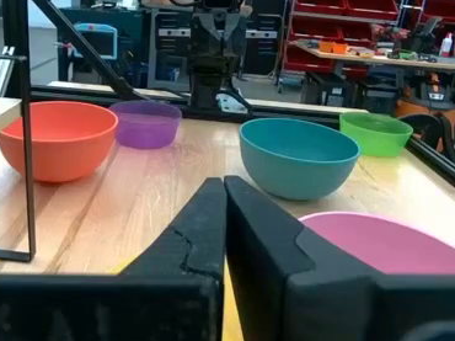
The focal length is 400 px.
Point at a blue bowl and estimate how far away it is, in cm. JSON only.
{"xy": [290, 165], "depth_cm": 43.8}
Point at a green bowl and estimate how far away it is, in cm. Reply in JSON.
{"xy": [383, 145], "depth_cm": 64.6}
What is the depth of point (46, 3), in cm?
70.5
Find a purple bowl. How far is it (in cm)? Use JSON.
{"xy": [150, 128], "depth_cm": 59.1}
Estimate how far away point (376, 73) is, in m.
3.11
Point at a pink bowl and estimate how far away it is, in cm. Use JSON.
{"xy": [396, 249], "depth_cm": 31.9}
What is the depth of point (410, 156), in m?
0.66
